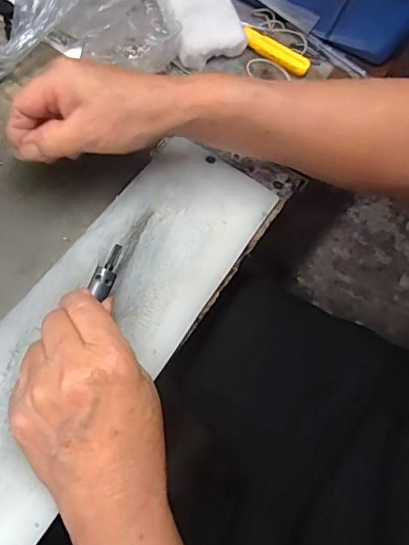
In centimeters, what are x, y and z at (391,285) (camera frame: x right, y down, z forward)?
(36.7, 1.3, 116.0)

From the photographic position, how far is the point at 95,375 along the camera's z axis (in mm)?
234

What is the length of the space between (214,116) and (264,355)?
24.2 cm

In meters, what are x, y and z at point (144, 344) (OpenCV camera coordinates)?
(-0.040, 0.042, 0.308)

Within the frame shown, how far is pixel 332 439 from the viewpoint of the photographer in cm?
34.3

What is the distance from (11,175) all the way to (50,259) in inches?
2.95

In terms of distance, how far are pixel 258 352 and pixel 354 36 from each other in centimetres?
29.9

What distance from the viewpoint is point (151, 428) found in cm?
25.0

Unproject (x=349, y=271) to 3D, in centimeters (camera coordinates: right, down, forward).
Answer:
(28.3, -1.4, 114.5)

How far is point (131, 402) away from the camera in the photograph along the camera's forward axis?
0.794 ft

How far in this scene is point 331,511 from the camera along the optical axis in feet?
0.979

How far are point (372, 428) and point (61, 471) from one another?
174 millimetres

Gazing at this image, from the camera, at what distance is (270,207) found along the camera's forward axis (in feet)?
1.230

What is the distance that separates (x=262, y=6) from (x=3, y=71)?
25.2cm

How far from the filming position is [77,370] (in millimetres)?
233

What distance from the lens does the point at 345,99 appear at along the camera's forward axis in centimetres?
31.5

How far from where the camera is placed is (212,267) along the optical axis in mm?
345
